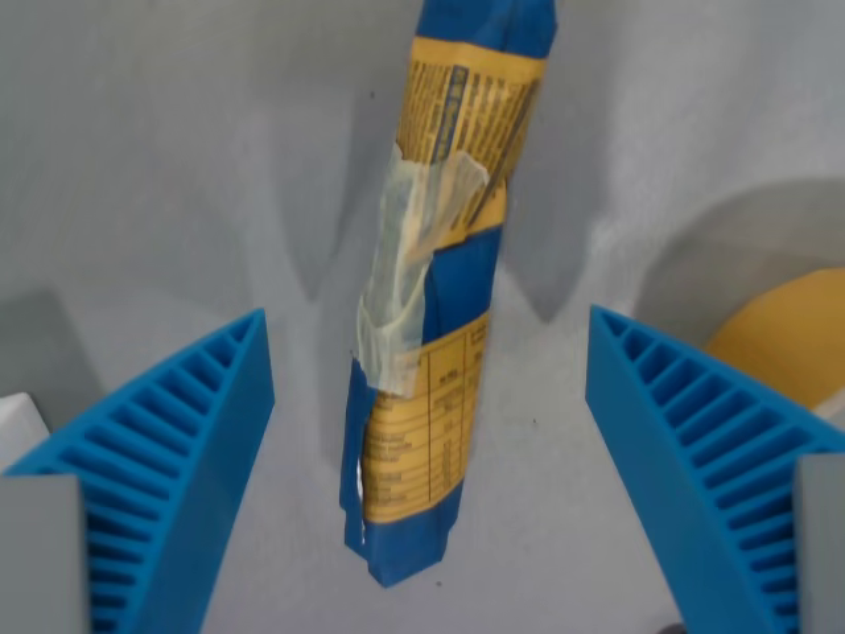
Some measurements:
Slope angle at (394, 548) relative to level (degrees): 28
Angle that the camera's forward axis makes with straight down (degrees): 22
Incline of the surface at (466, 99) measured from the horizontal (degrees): 10
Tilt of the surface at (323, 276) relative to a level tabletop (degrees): 0
